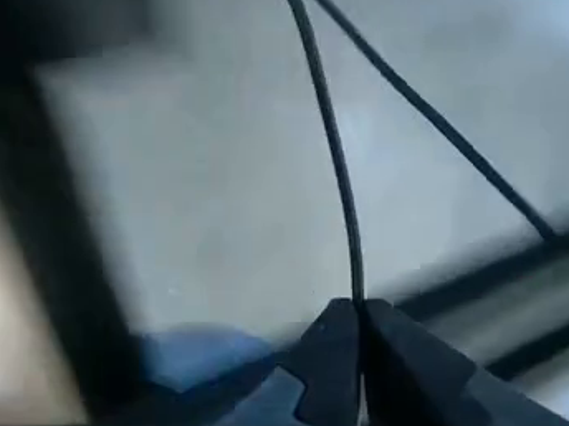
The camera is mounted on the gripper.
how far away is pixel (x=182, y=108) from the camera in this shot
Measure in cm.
Close to 14.2 cm.

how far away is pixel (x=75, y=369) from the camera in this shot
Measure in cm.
It's about 12.6 cm away.

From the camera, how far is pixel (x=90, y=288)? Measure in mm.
Somewhere near 119 mm.

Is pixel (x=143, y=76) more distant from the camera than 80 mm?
Yep

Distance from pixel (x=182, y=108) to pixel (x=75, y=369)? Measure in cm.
About 7.0 cm, straight-line.

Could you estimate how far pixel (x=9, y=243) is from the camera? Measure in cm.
The camera is 10.6 cm from pixel (x=9, y=243).

